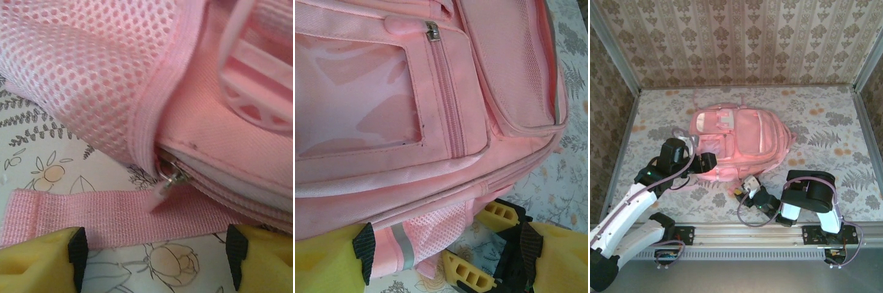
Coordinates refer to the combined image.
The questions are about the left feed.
[request] How far in front of the tool tip does the flat webbing strap @ (109, 216) sit along the approach axis, ignoring sideways offset?
[reply] 13 millimetres
[request] alignment move for the pink plastic buckle @ (280, 79)?
(1) right: 30 millimetres / up: 62 millimetres (2) left: 30 millimetres / down: 62 millimetres (3) right: 30 millimetres / down: 62 millimetres (4) left: 30 millimetres / up: 62 millimetres
[reply] (1)
[request] I need to line up with the flat webbing strap @ (109, 216). How far sideways?
(1) left: 21 millimetres (2) right: 21 millimetres
[reply] (1)
